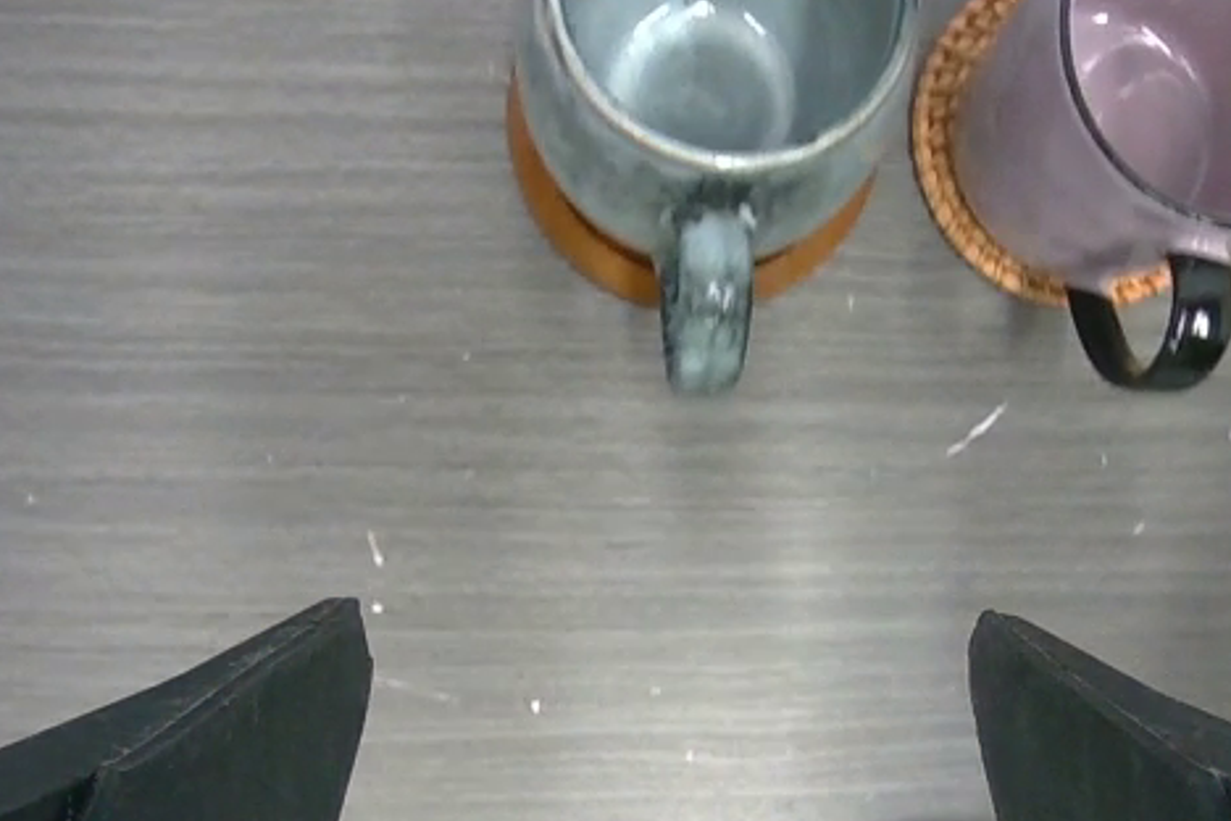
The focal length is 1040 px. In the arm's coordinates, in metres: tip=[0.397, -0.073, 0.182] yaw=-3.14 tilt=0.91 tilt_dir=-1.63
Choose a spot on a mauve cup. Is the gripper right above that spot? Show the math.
Mauve cup: at (1198, 85)
Where the gripper would land: (629, 579)
Error right in the image: about 0.161 m
Error up in the image: about 0.146 m
Image right, in the arm's axes = (cos(yaw), sin(yaw)) = (cos(-3.14), sin(-3.14)) = (-1.000, -0.002)
Image up, in the arm's axes = (-sin(yaw), cos(yaw)) = (0.002, -1.000)
Move = error right * image right + error up * image up = 0.161 * (-1.000, -0.002) + 0.146 * (0.002, -1.000) = (-0.161, -0.146) m
Target = tip + move = (0.397, -0.073) + (-0.161, -0.146) = (0.236, -0.219) m
Distance to move = sqrt((-0.161)^2 + (-0.146)^2) = 0.217 m
Lined up (within 0.02 m)? 0.217 >= 0.02, so no
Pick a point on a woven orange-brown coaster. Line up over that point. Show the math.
Woven orange-brown coaster: at (971, 32)
Where the gripper would land: (629, 579)
Error right in the image: about 0.099 m
Error up in the image: about 0.166 m
Image right, in the arm's axes = (cos(yaw), sin(yaw)) = (cos(-3.14), sin(-3.14)) = (-1.000, -0.002)
Image up, in the arm's axes = (-sin(yaw), cos(yaw)) = (0.002, -1.000)
Move = error right * image right + error up * image up = 0.099 * (-1.000, -0.002) + 0.166 * (0.002, -1.000) = (-0.099, -0.166) m
Target = tip + move = (0.397, -0.073) + (-0.099, -0.166) = (0.298, -0.239) m
Distance to move = sqrt((-0.099)^2 + (-0.166)^2) = 0.193 m
Lined up before moving (within 0.02 m)? 0.193 >= 0.02, so no
